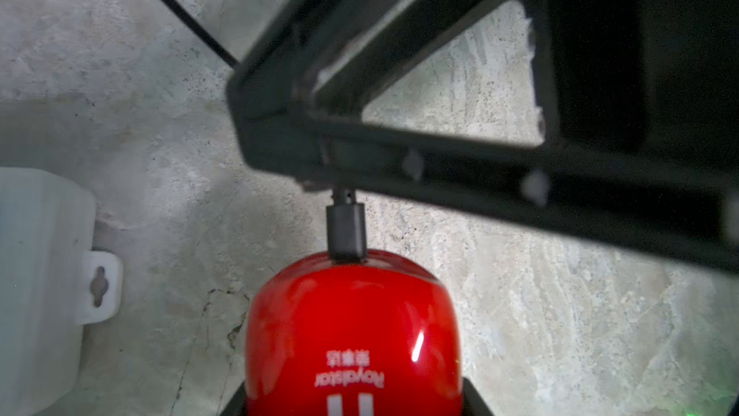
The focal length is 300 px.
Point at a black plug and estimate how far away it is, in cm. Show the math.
Position in the image: (345, 230)
Opposite edges: (326, 226), (365, 224)
Span in pixels = sqrt((365 - 326)^2 + (226 - 224)^2) = 39 px
Actual span: about 1.0 cm
Distance from the camera = focal length * actual span / span in pixels = 300 * 1.0 / 39 = 7.7 cm
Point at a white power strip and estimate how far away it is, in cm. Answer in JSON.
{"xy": [10, 293], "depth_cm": 9.9}
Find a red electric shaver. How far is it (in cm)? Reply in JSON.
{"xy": [351, 354], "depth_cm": 6.6}
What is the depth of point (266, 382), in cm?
7.0
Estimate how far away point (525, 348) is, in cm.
17.0
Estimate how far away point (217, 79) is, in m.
0.155
